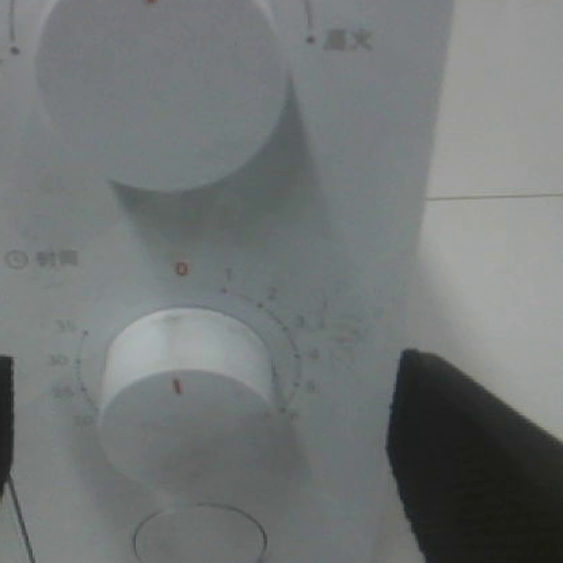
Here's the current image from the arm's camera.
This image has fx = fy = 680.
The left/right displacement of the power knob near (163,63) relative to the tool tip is 0.2 inches to the left.
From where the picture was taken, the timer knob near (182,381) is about 5.1 inches away.
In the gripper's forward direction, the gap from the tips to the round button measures 1.6 inches.
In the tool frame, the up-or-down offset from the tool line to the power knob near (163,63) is 2.3 inches up.
